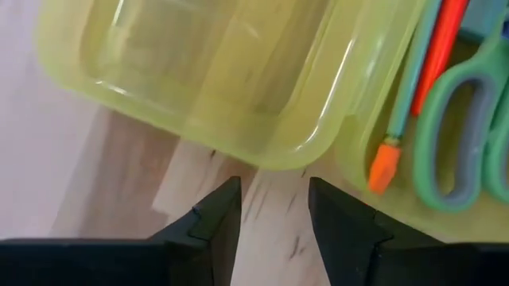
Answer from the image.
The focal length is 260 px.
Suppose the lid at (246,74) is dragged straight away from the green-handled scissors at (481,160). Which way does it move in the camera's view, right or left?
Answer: left
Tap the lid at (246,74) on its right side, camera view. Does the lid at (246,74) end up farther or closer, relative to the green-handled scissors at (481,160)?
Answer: farther
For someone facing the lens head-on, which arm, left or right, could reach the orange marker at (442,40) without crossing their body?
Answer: left
